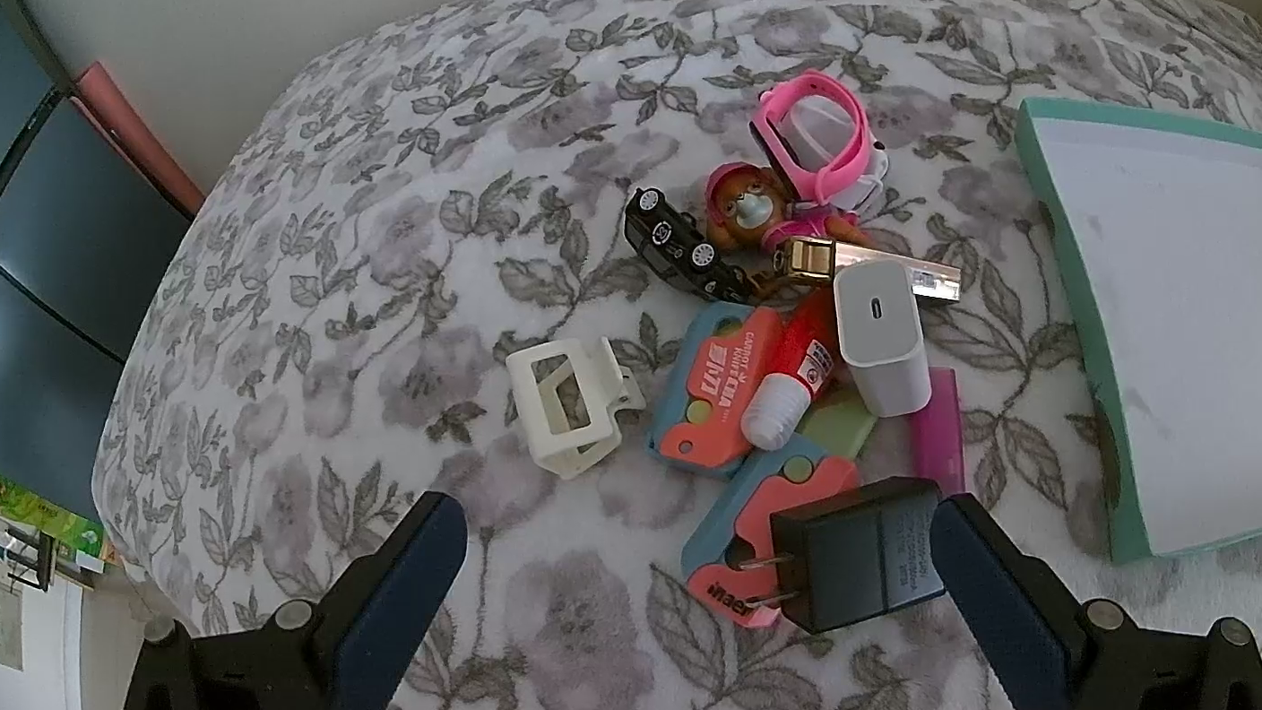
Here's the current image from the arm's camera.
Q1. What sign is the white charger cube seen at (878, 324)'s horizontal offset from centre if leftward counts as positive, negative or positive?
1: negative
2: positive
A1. 1

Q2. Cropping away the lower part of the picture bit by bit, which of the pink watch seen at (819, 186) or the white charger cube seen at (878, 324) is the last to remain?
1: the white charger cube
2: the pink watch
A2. 2

